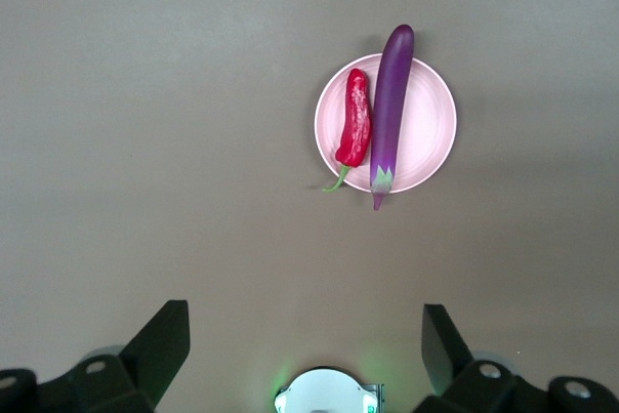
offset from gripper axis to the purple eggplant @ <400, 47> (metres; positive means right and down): (+0.094, -0.192)
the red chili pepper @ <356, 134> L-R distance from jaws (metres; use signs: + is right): +0.044
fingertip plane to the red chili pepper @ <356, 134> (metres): 0.393
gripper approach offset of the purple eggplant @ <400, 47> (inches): 13.4
